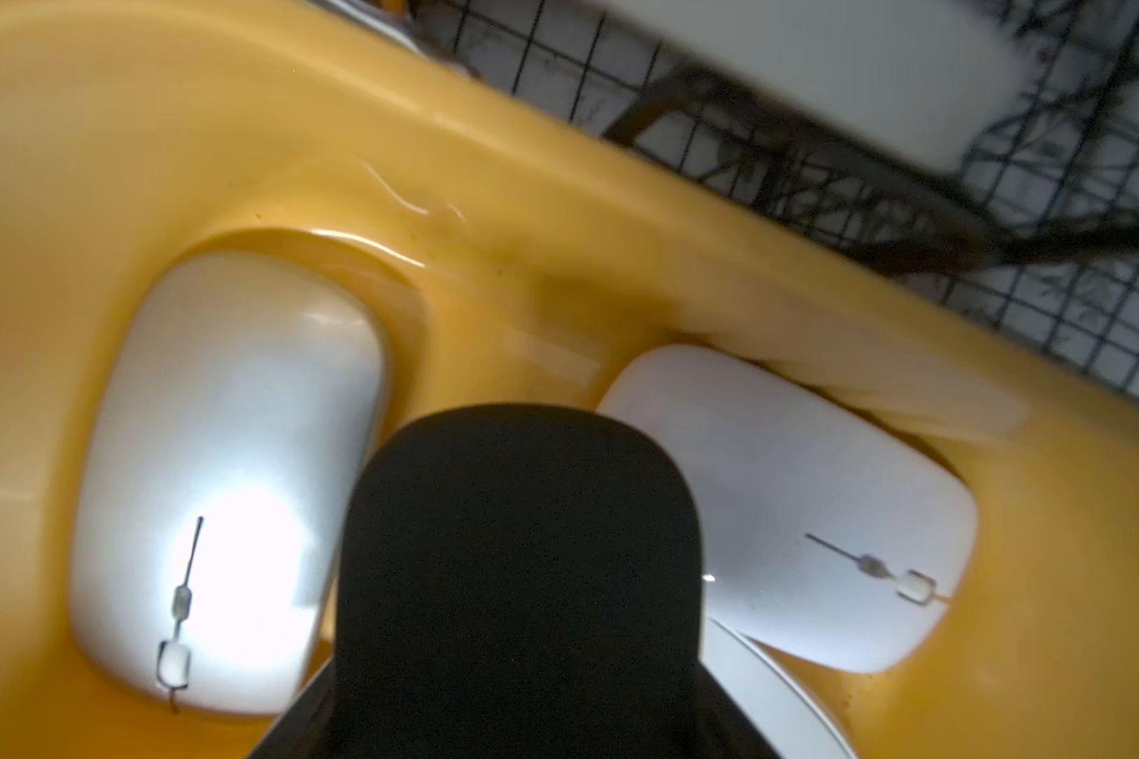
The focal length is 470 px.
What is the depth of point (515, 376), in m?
0.12
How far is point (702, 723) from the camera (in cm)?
7.6
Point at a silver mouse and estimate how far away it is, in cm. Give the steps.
Pixel: (230, 467)
Edges: (157, 697), (283, 263)
Apparent size = √((283 − 157)² + (697 − 263)²) = 452 px
Real size ≈ 9.7 cm
Depth = focal length × real size ÷ apparent size = 470 × 9.7 ÷ 452 = 10.1 cm
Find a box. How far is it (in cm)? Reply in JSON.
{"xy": [12, 213], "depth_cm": 6.8}
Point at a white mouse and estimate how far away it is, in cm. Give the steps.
Pixel: (807, 503)
Edges: (715, 618), (829, 401)
Apparent size = √((829 − 715)² + (618 − 401)²) = 245 px
Real size ≈ 5.6 cm
Depth = focal length × real size ÷ apparent size = 470 × 5.6 ÷ 245 = 10.7 cm
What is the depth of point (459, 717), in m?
0.07
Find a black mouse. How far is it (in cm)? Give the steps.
Pixel: (519, 562)
Edges: (337, 618), (701, 618)
Apparent size = 701 − 337 = 364 px
Real size ≈ 5.4 cm
Depth = focal length × real size ÷ apparent size = 470 × 5.4 ÷ 364 = 7.0 cm
